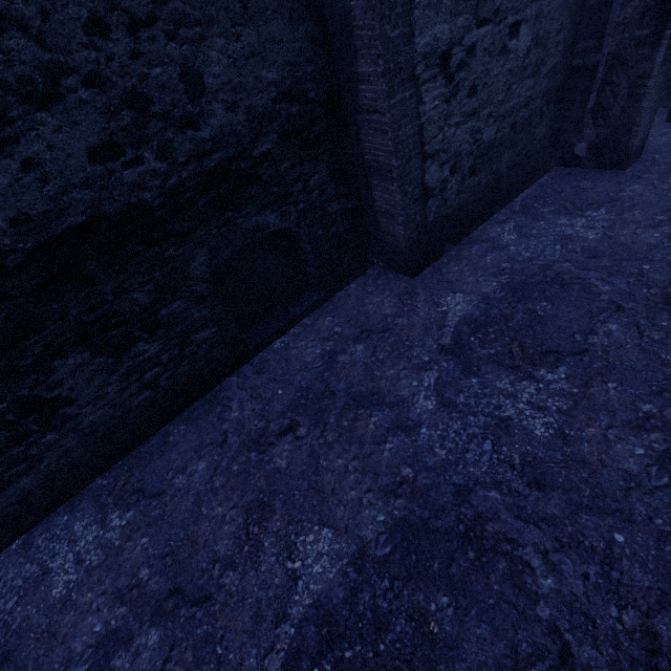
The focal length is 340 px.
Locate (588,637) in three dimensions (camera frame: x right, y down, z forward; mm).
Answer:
(1558, 1861, 2064)

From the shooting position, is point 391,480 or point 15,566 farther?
point 15,566

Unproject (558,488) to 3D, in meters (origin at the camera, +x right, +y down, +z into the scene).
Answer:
(1.77, 1.21, 2.67)

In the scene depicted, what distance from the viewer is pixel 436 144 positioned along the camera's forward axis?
14.0 ft

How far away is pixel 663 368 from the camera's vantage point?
3.13 metres

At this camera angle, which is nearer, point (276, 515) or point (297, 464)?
point (276, 515)

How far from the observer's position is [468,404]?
11.1 feet

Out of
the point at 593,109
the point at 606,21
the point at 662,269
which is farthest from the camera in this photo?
the point at 593,109

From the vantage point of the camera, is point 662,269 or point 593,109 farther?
point 593,109

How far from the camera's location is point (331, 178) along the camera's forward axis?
14.5 feet

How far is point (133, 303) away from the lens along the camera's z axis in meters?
3.47

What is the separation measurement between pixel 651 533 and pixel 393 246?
13.2 ft

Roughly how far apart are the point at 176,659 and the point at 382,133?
5.29 metres

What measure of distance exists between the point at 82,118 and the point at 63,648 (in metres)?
4.34

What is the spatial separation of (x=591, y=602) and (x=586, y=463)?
966 millimetres

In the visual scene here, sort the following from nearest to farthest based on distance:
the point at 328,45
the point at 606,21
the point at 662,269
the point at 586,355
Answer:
the point at 586,355, the point at 328,45, the point at 662,269, the point at 606,21

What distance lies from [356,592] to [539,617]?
122cm

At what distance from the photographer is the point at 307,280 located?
5.32 meters

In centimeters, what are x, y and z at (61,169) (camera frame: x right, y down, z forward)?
(-222, -134, 271)

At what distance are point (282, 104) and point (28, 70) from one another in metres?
2.13

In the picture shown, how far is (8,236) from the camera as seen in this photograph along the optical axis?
8.76ft

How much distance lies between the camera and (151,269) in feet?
11.3

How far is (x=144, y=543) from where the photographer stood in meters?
3.25
